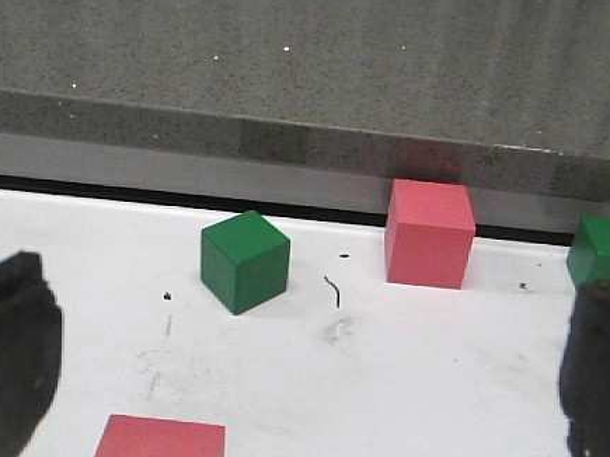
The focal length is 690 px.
Operator: Say the depth of the surface at (572, 341). (in metres)
Robot: 0.099 m
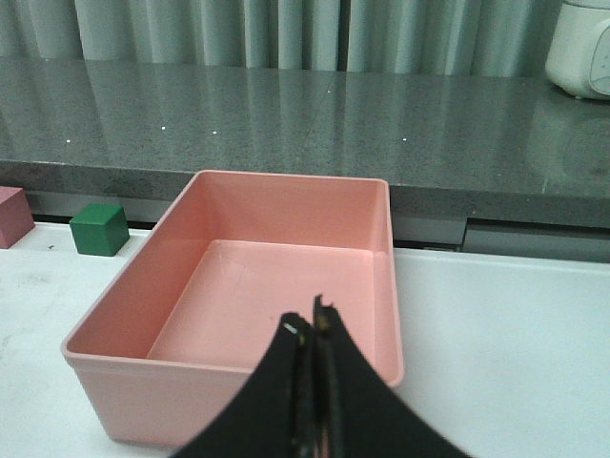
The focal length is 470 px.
Operator: Say the depth of the surface at (549, 428). (in metres)
Robot: 0.390 m
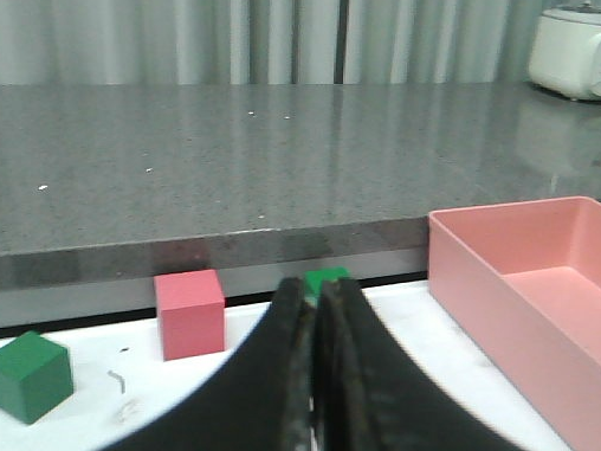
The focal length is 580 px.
Operator: Say the depth of the surface at (412, 178). (in metres)
Robot: 0.777 m
